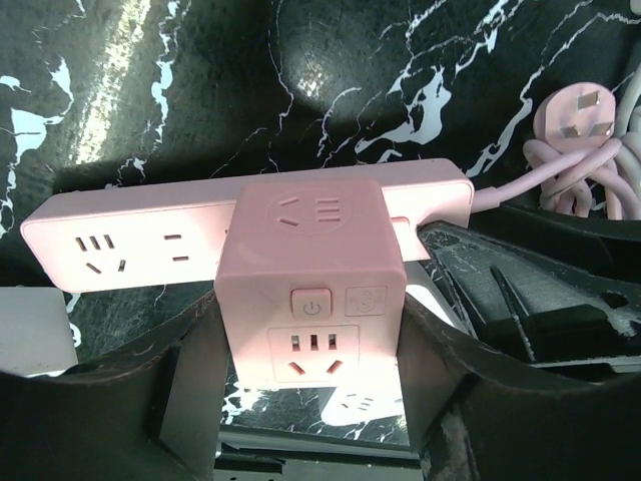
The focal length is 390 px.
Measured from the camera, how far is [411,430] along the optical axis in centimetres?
10.9

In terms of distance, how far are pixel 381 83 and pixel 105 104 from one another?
5.03 inches

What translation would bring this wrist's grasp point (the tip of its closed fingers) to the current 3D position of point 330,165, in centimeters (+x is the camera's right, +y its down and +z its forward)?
(0.6, -6.2, 6.3)

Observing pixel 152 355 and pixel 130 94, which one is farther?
pixel 130 94

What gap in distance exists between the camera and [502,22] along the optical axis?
18.7 cm

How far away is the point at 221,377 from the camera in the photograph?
0.359ft

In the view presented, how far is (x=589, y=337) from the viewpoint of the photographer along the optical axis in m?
0.167

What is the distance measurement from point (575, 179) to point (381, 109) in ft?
0.352

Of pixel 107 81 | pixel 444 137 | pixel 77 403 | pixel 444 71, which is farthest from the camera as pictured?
pixel 444 137

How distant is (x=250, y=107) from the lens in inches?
7.30

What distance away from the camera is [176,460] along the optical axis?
3.09 inches

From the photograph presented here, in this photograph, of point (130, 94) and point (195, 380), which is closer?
point (195, 380)

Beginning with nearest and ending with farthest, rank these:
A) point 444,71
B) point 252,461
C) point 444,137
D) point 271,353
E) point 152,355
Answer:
point 152,355 < point 271,353 < point 444,71 < point 444,137 < point 252,461

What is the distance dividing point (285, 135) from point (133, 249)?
0.298 feet

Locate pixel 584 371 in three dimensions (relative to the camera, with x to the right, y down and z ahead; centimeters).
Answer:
(11.2, 5.4, 16.4)

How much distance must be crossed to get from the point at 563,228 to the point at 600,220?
0.020 meters

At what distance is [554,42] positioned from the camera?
198 millimetres

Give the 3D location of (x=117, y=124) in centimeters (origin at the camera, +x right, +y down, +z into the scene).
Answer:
(-9.3, -5.5, 17.7)

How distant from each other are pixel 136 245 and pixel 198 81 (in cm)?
7.9

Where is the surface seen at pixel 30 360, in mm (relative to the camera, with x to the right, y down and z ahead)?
(-136, 54, 180)

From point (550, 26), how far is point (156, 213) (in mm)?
210

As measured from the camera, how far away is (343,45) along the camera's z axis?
0.178 m

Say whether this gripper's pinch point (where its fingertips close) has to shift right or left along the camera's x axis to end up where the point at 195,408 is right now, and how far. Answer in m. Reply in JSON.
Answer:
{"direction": "left", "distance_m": 0.026}

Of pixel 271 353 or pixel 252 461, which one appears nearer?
pixel 271 353

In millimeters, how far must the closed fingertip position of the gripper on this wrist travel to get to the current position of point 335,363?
27

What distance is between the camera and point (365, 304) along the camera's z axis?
0.400 ft

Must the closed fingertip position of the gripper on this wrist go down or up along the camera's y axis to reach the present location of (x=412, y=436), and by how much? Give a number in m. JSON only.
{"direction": "down", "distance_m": 0.034}
